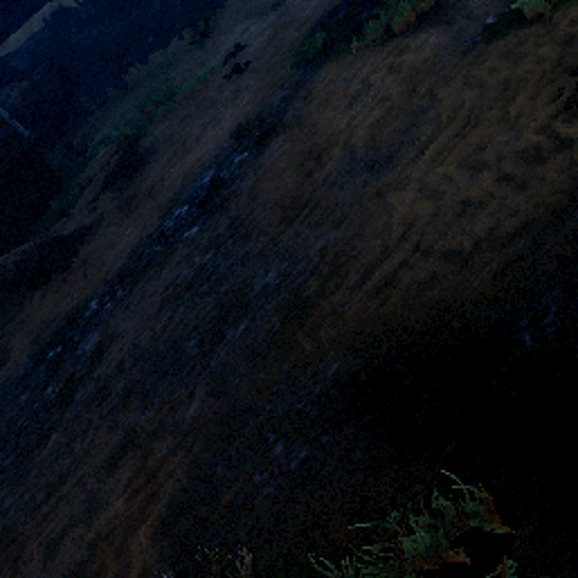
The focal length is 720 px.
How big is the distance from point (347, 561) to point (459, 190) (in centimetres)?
282

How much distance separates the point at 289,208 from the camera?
23.2 ft

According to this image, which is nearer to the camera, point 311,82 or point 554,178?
point 554,178

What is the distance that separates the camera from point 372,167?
244 inches

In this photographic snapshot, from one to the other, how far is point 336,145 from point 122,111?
1254 cm

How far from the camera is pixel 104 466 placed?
569cm

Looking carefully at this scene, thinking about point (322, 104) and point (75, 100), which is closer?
point (322, 104)

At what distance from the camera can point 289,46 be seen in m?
12.3

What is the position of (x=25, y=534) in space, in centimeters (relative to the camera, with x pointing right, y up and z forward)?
(-192, -188, 574)

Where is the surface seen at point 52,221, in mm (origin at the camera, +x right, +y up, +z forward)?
(-3776, 965, 13884)

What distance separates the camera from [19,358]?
9.45 meters

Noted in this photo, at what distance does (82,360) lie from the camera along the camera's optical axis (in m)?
7.86

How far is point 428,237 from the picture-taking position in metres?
4.67

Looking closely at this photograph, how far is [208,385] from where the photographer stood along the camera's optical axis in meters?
5.40

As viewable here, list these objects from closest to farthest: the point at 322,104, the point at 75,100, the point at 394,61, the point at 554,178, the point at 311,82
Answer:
the point at 554,178 < the point at 394,61 < the point at 322,104 < the point at 311,82 < the point at 75,100

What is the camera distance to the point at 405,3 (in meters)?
8.94

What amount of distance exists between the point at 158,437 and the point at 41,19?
20010mm

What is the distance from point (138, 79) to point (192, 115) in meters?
7.59

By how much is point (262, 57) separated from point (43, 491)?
888cm

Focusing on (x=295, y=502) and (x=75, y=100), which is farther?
(x=75, y=100)

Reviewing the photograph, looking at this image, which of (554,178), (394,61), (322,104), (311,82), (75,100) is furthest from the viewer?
(75,100)

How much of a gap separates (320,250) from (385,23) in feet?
15.4

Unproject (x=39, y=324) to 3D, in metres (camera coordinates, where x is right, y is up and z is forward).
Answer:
(-2.94, -0.56, 9.93)
